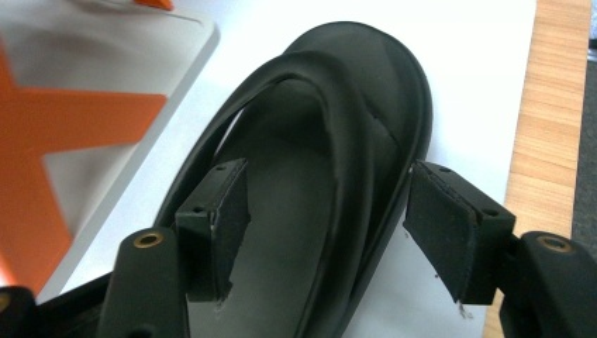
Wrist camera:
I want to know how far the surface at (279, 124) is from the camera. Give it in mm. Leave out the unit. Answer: 187
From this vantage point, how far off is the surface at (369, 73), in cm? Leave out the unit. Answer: 19.2
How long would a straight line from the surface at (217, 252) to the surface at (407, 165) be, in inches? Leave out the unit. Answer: 4.9
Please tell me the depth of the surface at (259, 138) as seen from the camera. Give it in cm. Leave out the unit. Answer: 18.4
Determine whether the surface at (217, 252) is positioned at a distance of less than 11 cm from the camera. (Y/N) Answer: Y
